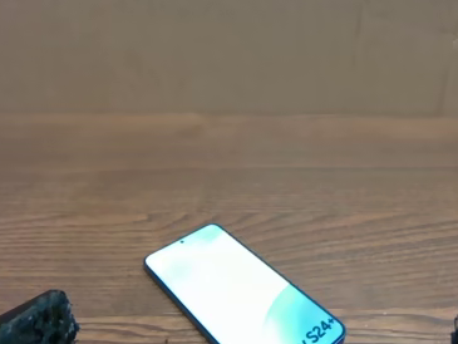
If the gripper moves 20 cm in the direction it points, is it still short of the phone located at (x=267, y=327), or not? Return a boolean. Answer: false
